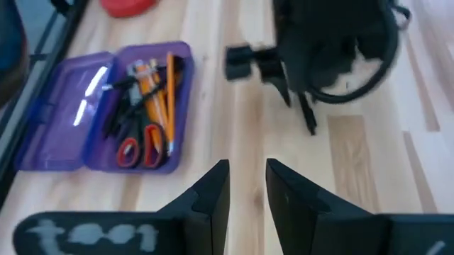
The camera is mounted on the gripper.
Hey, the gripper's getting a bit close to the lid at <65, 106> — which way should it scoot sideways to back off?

right

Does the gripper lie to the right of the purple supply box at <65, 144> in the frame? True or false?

true

